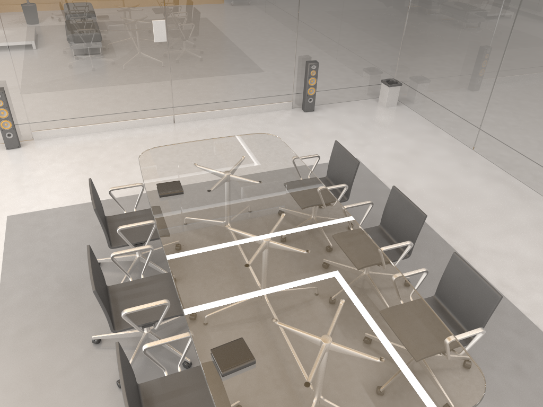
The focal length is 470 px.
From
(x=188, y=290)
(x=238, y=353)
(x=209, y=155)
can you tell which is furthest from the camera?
(x=209, y=155)

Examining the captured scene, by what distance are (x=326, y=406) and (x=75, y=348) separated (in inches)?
76.2

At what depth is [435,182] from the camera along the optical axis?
530 cm

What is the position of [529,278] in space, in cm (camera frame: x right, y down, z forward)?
(222, 65, 405)

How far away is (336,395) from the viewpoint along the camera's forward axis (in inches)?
88.5

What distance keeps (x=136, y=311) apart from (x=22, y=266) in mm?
1510

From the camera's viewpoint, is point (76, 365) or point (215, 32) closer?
point (76, 365)

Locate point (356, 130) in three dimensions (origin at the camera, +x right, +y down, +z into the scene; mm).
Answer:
(1143, -979, 6315)

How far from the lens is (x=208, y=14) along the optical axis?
18.6ft

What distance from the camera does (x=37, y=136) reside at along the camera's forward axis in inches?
224

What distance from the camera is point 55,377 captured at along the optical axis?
10.1ft

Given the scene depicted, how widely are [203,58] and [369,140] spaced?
2.36 meters

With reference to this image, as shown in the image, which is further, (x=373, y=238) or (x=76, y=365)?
(x=373, y=238)

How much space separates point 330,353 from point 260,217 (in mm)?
1227

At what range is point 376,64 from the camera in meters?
6.96

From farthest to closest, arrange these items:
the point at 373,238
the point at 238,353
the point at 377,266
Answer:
1. the point at 373,238
2. the point at 377,266
3. the point at 238,353

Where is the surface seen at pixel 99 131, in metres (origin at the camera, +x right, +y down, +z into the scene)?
(-2.17, -0.91, 5.94)

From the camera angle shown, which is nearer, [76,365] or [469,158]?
[76,365]

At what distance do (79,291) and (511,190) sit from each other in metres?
4.53

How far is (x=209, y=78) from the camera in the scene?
6102 millimetres

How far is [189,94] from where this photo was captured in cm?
613

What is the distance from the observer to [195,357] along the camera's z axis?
10.6 ft

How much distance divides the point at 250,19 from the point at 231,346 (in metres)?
4.61
